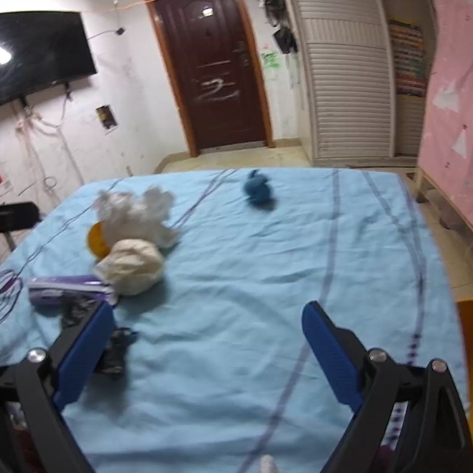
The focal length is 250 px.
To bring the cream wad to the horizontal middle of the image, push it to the right.
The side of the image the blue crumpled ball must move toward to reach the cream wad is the left.
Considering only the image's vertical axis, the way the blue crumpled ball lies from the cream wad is up.
